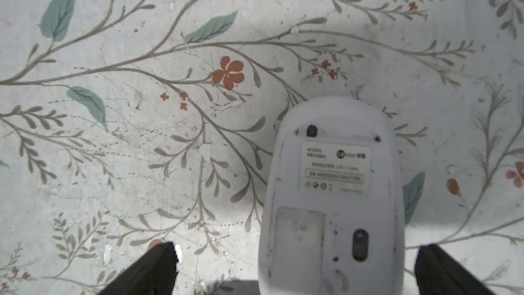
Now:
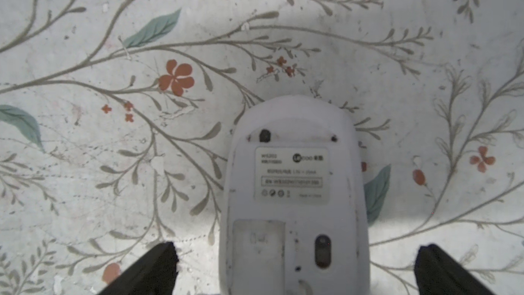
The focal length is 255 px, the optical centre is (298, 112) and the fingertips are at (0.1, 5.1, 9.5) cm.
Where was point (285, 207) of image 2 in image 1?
[327, 200]
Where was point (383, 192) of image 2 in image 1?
[416, 197]
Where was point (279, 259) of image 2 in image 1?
[318, 248]
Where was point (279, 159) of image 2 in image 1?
[324, 154]
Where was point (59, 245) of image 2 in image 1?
[112, 217]
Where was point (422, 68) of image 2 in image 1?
[462, 79]
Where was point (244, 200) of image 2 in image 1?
[288, 189]
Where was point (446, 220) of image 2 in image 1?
[478, 232]
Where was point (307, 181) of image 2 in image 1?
[349, 177]
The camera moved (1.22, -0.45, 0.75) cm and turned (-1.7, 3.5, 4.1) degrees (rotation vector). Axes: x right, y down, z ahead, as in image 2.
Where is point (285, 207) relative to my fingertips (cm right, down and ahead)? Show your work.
In image 1: (327, 200)
Lens distortion: small
With the camera's turn undone = (327, 200) rotated by (1.7, -3.5, -4.1) degrees = (317, 189)
Parallax in x = 317 - 285 = 32 px
Pixels from centre = 317 - 298 = 19 px
Depth = (focal length * move right - pixels from centre * move ahead) / parallax = (255 * 1.22 - 19 * 0.75) / 32 = (311.1 - 14.25) / 32 = 296.85 / 32 = 9.3 cm
Right of the camera ≈ -0.5 cm
Down from the camera ≈ 3.2 cm
Offset = (right, down, depth) - fingertips = (-0.5, 3.2, 9.3) - (0.1, 5.1, 9.5) = (-0.6, -1.9, -0.2) cm
Is that point where the fingertips would close? maybe
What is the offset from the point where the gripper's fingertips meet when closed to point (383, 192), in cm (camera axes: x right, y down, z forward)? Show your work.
In image 1: (416, 197)
Lens distortion: small
With the camera's turn undone = (416, 197) rotated by (1.7, -3.5, -4.1) degrees = (402, 179)
Parallax in x = 402 - 383 = 19 px
Pixels from centre = 402 - 298 = 104 px
Depth = (focal length * move right - pixels from centre * move ahead) / parallax = (255 * 1.22 - 104 * 0.75) / 19 = (311.1 - 78) / 19 = 233.1 / 19 = 12.3 cm
Right of the camera ≈ 4.1 cm
Down from the camera ≈ 3.6 cm
Offset = (right, down, depth) - fingertips = (4.1, 3.6, 12.3) - (0.1, 5.1, 9.5) = (4.0, -1.5, 2.8) cm
Is that point where the fingertips would close? no
